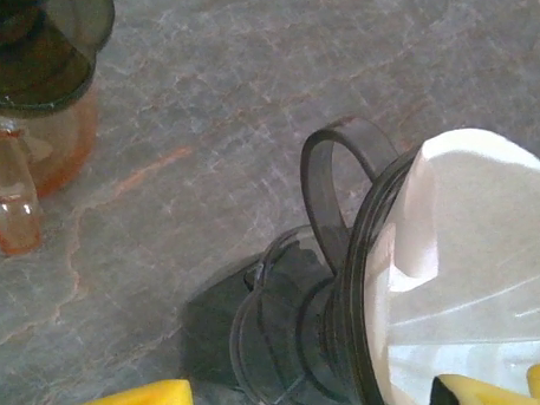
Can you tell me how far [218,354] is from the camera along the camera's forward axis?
0.257 m

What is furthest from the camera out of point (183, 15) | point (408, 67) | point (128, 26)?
point (408, 67)

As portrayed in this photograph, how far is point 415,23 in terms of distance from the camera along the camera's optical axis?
445 millimetres

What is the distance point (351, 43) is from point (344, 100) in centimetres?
6.0

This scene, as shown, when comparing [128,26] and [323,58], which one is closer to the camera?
[128,26]

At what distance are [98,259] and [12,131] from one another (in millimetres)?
87

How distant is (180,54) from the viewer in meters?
0.312

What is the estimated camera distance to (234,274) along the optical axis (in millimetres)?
278

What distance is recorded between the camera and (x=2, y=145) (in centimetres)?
17.7

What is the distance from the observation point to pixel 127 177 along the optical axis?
269mm

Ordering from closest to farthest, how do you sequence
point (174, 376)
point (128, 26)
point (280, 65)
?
point (174, 376) < point (128, 26) < point (280, 65)

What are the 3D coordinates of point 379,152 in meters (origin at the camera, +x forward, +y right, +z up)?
(0.132, 0.032, 0.014)

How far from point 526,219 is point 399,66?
0.294 metres

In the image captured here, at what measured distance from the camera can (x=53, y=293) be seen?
23.3 cm

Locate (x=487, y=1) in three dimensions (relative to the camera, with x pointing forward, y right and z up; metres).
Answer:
(0.524, 0.249, 0.230)

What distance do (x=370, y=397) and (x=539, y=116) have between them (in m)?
0.507

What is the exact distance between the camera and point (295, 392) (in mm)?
161

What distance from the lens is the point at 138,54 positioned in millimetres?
299

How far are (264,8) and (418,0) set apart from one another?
0.189m

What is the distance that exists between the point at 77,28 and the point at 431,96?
0.325m

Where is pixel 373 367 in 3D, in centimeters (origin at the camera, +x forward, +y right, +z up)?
(9.7, 2.2, -3.6)

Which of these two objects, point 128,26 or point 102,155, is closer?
point 102,155

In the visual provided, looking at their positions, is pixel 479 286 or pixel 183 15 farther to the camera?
pixel 183 15
